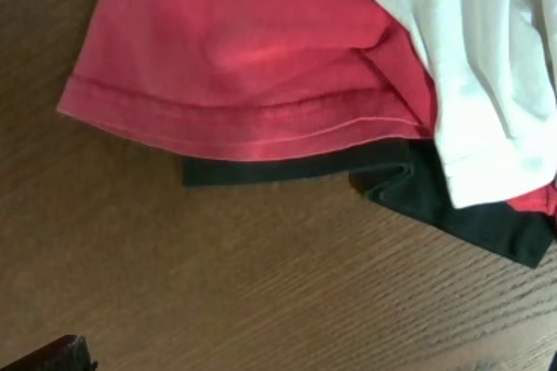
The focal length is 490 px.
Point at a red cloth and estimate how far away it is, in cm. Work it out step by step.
Location: (242, 67)
Opposite edges: (86, 38), (408, 38)
Size in the image = 408 − 86 = 322 px
True size ≈ 13.0 cm
Depth = focal length × true size ÷ size in the image = 490 × 13.0 ÷ 322 = 19.8 cm
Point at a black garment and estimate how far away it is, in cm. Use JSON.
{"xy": [393, 166], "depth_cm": 19.3}
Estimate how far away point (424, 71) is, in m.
0.18
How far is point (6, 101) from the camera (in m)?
0.20
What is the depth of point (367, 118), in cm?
19.1
